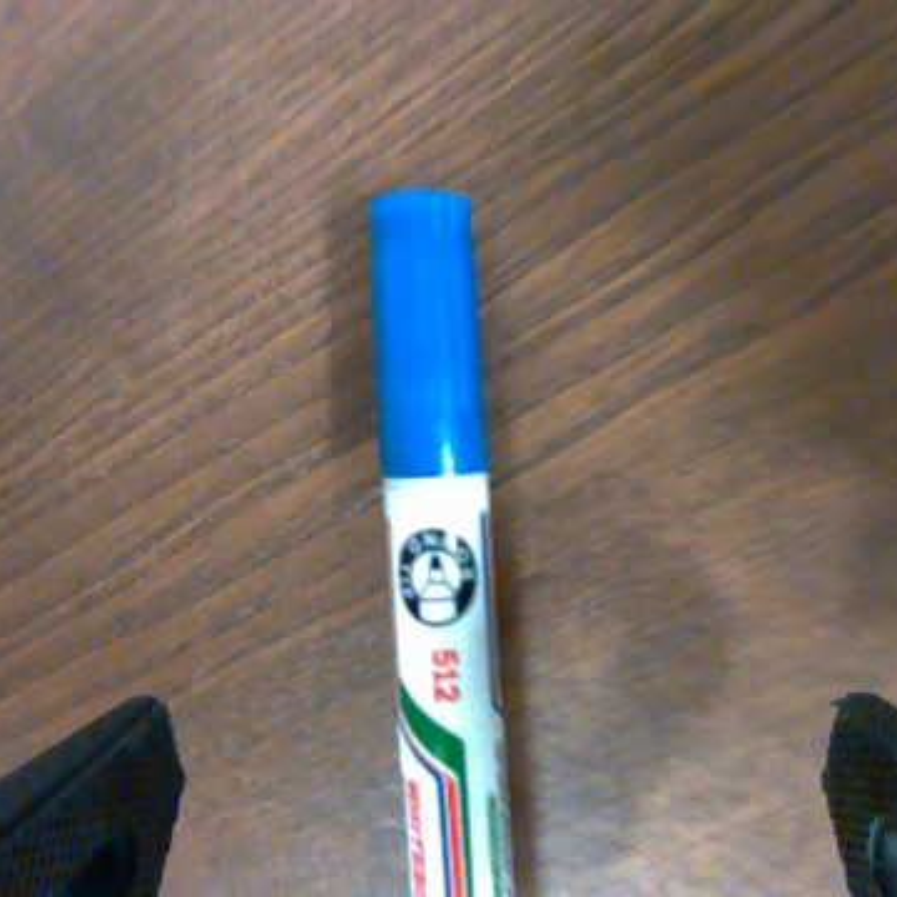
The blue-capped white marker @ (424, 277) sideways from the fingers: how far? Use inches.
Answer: 0.4 in to the left
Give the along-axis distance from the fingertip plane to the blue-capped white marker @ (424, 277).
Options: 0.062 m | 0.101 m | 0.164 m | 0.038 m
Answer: 0.038 m
